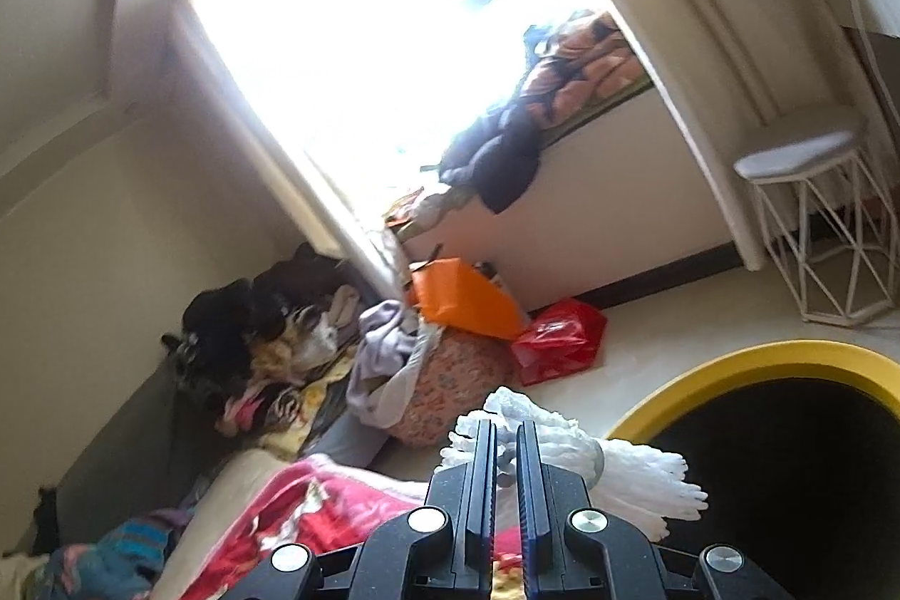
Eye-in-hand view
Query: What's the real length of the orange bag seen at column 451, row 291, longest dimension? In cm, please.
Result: 41.0 cm
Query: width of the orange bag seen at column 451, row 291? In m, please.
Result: 0.227 m
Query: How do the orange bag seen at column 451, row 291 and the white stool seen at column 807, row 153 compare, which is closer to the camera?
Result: the white stool
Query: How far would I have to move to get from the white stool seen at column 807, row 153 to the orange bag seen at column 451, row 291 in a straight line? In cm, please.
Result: 123.2 cm
